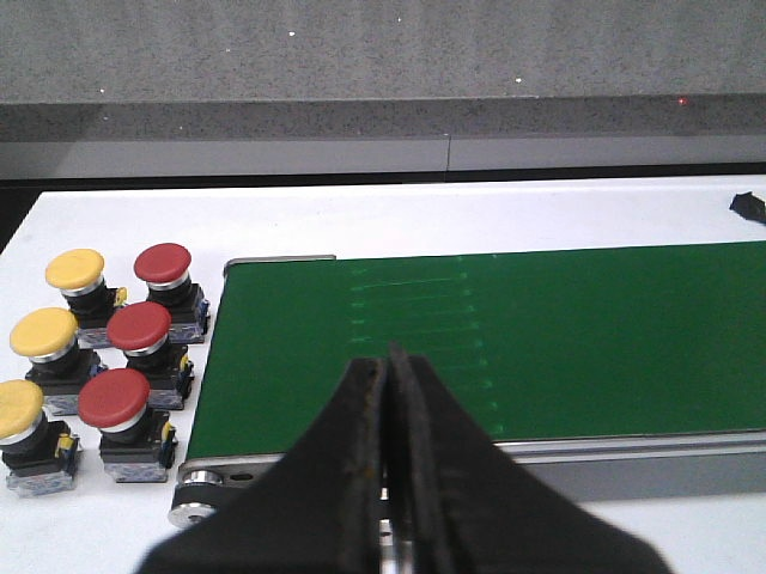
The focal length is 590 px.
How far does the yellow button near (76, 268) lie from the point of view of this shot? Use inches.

16.1

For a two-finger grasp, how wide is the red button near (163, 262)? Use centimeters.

3.8

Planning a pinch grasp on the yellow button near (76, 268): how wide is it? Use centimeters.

3.7

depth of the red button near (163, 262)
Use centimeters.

41.2

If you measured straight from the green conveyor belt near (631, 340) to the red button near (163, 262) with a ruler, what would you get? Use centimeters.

31.3

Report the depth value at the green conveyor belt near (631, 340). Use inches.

14.2

